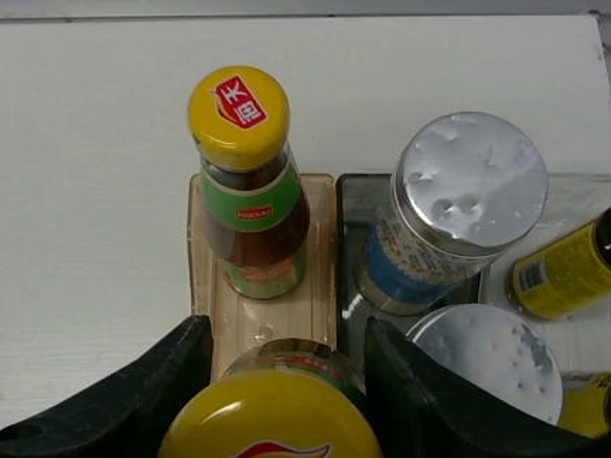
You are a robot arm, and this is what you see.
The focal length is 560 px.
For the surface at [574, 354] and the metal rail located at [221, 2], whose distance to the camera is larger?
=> The metal rail located at [221, 2].
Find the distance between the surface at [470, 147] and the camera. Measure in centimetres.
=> 21.7 centimetres.
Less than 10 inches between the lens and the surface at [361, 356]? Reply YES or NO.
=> NO.
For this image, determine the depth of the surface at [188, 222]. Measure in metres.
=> 0.294 metres.
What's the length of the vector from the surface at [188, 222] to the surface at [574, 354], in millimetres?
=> 247 millimetres.
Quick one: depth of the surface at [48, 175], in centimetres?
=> 37.0 centimetres.
